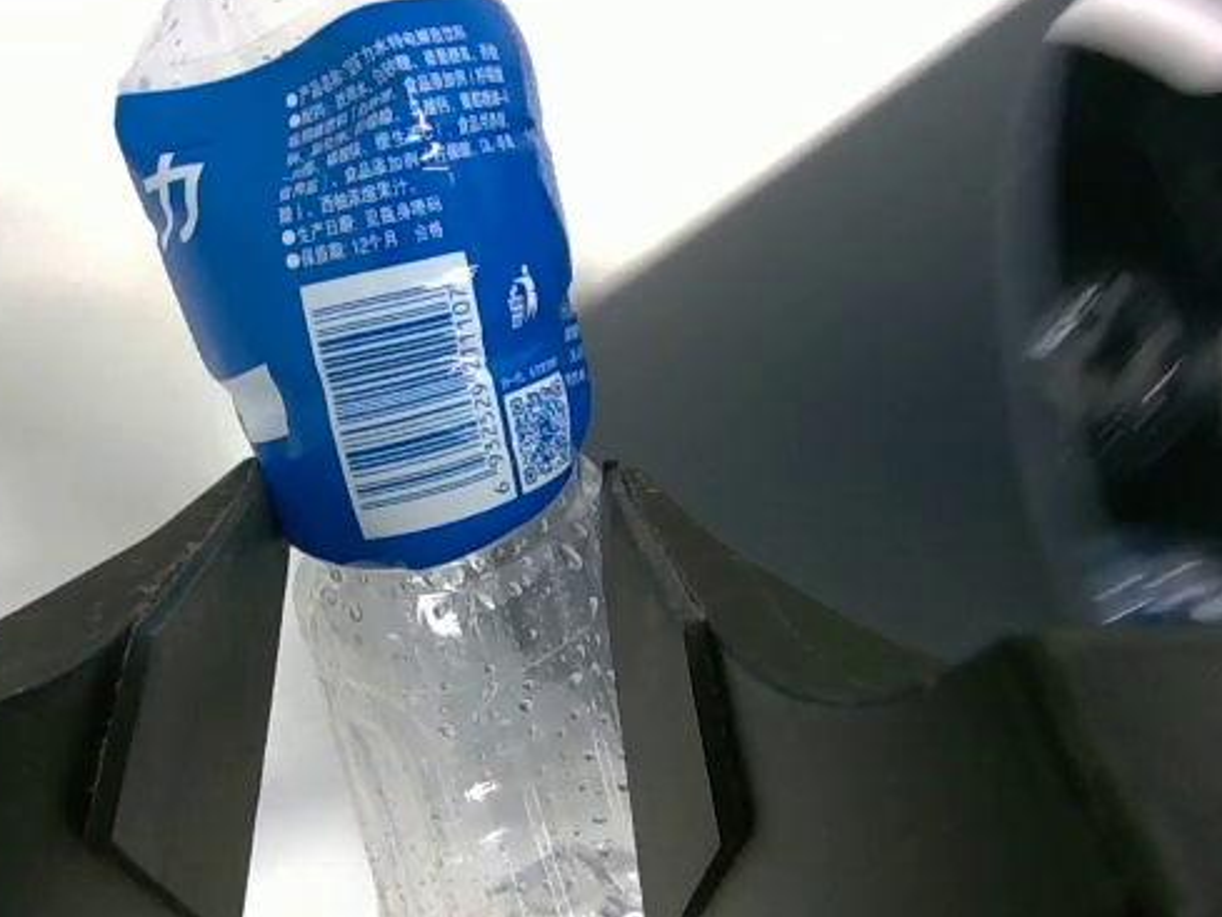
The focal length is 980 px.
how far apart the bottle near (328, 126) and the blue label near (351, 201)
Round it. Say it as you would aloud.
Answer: one centimetre
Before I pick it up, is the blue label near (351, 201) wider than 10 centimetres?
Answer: no
